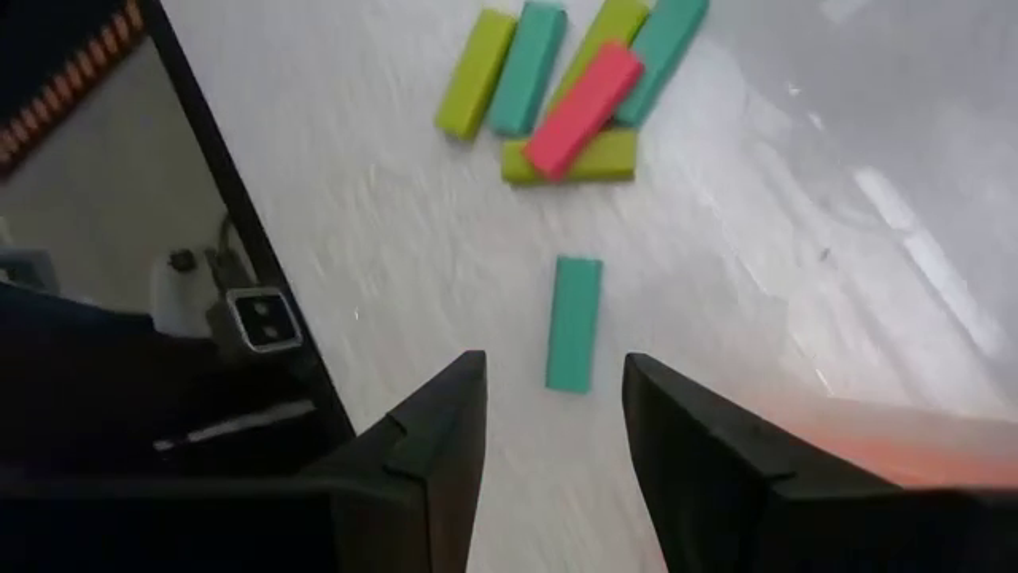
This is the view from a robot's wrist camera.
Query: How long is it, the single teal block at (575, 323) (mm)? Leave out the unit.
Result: 76
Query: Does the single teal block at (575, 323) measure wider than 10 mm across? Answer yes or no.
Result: Yes
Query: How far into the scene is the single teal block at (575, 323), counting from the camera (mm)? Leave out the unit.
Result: 295
